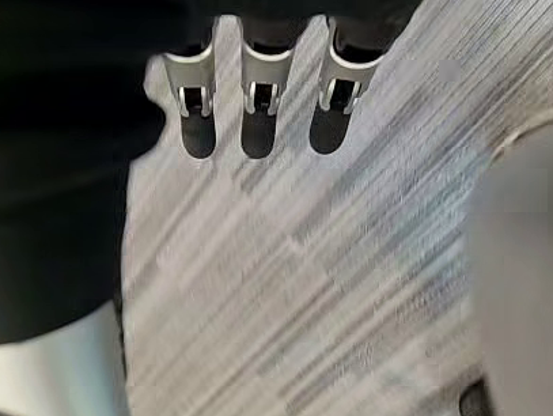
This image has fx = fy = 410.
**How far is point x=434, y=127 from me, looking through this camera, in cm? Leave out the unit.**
58.5

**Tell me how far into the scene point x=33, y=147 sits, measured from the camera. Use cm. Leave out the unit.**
4.9

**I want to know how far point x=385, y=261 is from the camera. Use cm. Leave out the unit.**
60.2

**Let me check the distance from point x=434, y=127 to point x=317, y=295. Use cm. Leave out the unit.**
28.5

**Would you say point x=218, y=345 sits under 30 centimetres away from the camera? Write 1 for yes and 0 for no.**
0

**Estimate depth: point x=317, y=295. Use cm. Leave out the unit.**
63.3

